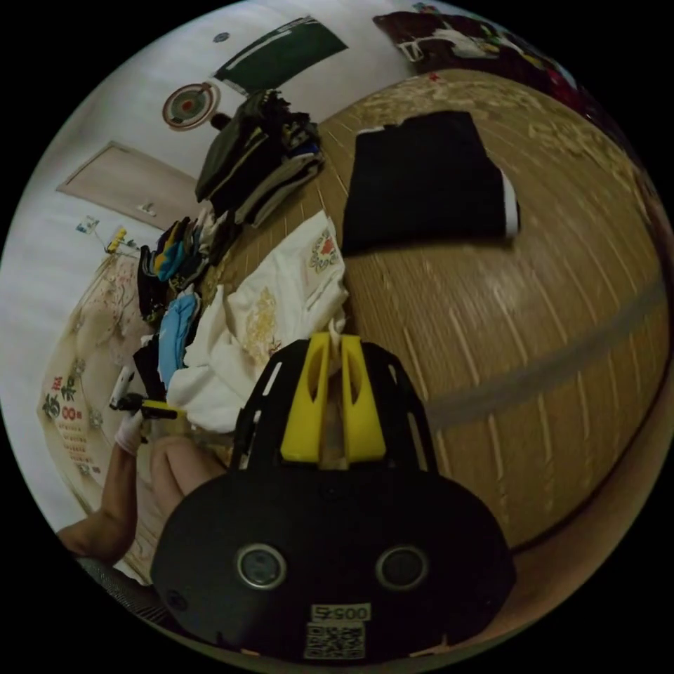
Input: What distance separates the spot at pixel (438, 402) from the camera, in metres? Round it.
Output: Approximately 0.20 m
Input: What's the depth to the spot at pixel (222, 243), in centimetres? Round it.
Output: Approximately 66 cm
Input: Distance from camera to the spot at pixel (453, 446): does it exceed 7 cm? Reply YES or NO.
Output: YES
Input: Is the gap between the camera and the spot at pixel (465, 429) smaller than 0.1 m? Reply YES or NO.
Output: NO
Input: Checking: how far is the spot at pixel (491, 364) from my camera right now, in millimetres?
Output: Approximately 176 mm
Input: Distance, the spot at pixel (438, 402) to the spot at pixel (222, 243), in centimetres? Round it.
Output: Approximately 86 cm
